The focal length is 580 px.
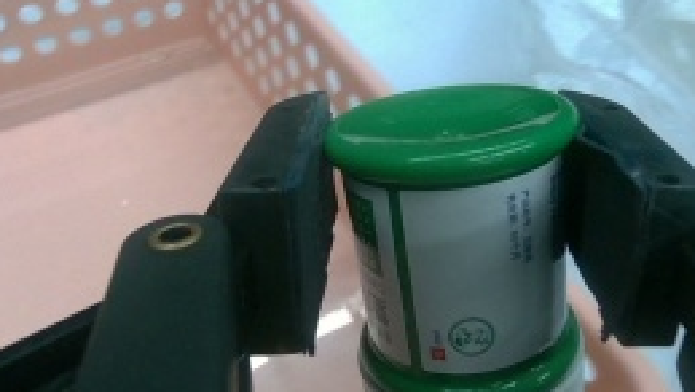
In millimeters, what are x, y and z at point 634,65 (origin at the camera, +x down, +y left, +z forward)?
(-69, -153, 292)

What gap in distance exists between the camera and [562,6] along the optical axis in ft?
1.063

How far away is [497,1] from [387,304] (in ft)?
0.993

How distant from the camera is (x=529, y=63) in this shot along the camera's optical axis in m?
0.310

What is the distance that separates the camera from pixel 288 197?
0.070m

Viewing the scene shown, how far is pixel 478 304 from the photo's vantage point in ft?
0.266

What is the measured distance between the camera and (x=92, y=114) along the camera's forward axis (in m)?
0.285

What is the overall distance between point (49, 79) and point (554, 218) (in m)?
0.277

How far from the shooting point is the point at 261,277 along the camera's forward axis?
76mm

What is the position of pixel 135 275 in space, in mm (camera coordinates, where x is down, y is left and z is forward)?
(9, 23, 66)

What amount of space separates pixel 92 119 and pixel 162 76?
3.9 centimetres

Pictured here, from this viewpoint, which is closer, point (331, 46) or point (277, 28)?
point (331, 46)

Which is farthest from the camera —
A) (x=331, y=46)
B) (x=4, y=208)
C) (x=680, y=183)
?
(x=4, y=208)

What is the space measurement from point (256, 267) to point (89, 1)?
0.249 meters

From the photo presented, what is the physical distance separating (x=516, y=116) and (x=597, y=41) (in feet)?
0.845

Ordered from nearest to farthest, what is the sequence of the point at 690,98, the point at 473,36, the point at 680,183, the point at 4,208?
the point at 680,183 < the point at 4,208 < the point at 690,98 < the point at 473,36

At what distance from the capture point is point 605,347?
12.9 cm

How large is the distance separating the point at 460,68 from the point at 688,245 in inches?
10.03

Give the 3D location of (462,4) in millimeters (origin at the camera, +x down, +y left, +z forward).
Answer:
(-116, -70, 344)

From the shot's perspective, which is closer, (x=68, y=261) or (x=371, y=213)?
(x=371, y=213)

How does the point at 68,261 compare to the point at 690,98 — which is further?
the point at 690,98

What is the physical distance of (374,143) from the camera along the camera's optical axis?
0.255ft

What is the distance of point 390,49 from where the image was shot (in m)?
0.318
